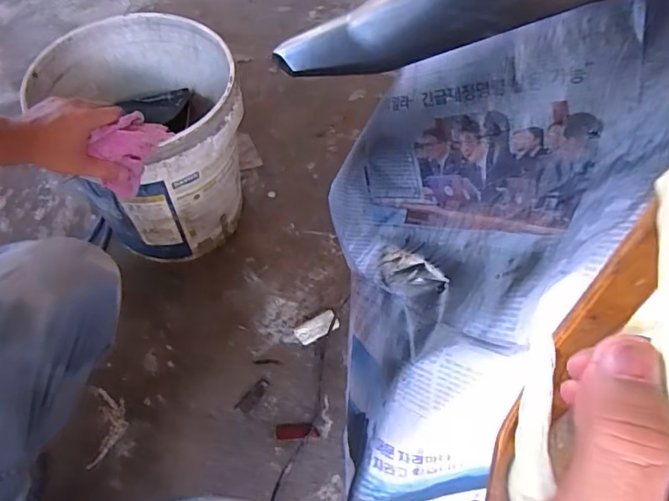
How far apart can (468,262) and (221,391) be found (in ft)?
1.661

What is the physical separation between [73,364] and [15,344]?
0.068m

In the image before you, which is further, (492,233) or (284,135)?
(284,135)

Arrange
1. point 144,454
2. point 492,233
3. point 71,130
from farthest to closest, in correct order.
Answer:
1. point 144,454
2. point 71,130
3. point 492,233

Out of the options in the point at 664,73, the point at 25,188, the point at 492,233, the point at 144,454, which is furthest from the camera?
the point at 25,188

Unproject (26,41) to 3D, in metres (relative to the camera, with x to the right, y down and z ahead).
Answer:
(-0.875, -0.593, 1.302)

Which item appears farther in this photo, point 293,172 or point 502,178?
point 293,172

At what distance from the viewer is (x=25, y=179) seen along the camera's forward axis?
100.0 centimetres

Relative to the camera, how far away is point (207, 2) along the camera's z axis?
55.34 inches

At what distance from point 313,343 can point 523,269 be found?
1.653 feet

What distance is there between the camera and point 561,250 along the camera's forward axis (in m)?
0.373

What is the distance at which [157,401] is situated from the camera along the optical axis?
77.9 centimetres

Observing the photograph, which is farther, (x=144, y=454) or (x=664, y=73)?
(x=144, y=454)

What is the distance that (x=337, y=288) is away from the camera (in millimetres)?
910

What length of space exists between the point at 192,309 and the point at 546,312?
0.661m

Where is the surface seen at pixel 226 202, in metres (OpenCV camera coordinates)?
(-0.193, -0.086, 0.846)

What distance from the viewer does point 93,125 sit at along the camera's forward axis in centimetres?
57.2

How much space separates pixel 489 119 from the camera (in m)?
0.445

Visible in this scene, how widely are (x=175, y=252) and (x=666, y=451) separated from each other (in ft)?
2.759

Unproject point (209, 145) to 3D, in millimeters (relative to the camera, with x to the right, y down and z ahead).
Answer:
(-178, -149, 676)

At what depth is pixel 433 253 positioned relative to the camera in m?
0.504

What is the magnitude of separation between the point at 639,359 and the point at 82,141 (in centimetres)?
60.2

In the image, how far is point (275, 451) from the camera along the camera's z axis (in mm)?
748
